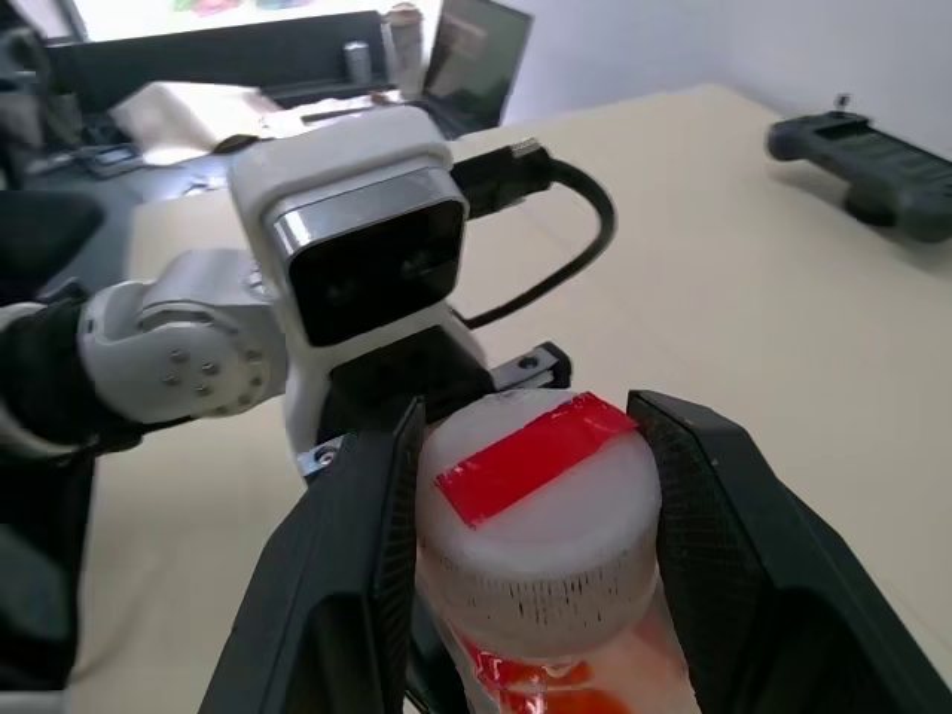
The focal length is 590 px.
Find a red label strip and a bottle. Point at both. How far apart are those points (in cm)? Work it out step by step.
Red label strip: at (497, 476), depth ≈ 8.7 cm
Bottle: at (540, 491), depth ≈ 8.6 cm
Gap in the image plane ≈ 0.7 cm
Depth gap = 8.7 - 8.6 = 0.1 cm
Distance = √(gap in the image plane² + depth gap²) = √(0.7² + 0.1²) = 0.7 cm
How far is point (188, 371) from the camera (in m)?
0.220
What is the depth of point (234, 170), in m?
0.130
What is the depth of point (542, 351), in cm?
18.3
